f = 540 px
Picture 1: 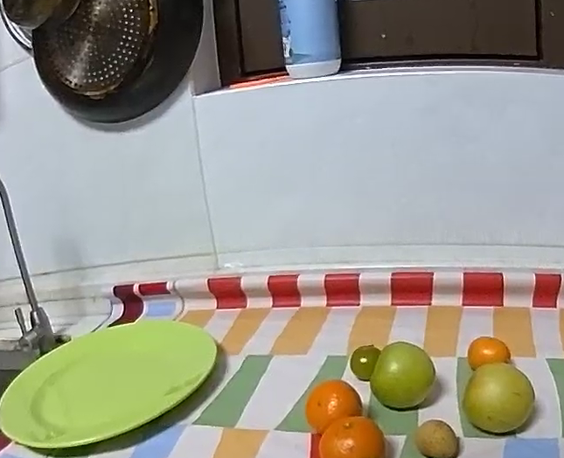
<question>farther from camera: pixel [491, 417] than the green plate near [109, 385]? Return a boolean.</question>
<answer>false</answer>
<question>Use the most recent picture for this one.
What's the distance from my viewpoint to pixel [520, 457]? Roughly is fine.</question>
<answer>30 centimetres</answer>
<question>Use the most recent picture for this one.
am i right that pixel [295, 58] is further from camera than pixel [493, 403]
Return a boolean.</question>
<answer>true</answer>
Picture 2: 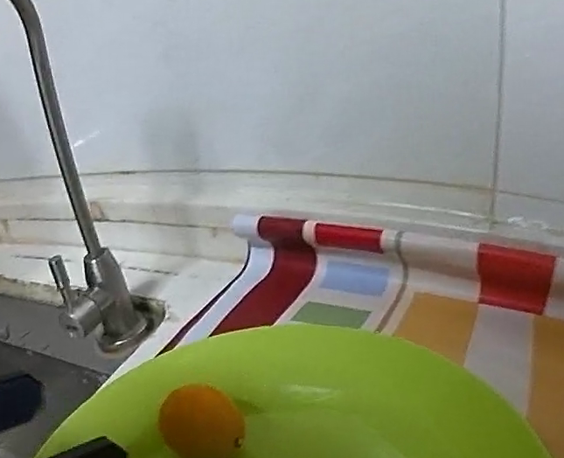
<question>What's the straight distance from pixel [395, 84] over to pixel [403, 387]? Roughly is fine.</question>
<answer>17 centimetres</answer>
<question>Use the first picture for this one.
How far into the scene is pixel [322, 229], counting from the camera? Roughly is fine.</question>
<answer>59 centimetres</answer>
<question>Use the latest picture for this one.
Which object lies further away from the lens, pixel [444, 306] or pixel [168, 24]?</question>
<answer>pixel [168, 24]</answer>
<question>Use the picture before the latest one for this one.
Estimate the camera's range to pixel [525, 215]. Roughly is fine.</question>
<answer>52 centimetres</answer>
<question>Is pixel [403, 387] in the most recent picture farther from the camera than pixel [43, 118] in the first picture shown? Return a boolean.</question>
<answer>false</answer>
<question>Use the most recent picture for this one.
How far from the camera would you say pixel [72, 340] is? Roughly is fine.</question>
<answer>36 centimetres</answer>
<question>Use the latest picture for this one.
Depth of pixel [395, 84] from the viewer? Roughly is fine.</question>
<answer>29 centimetres</answer>
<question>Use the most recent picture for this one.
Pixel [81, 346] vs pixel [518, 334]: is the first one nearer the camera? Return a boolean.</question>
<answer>false</answer>
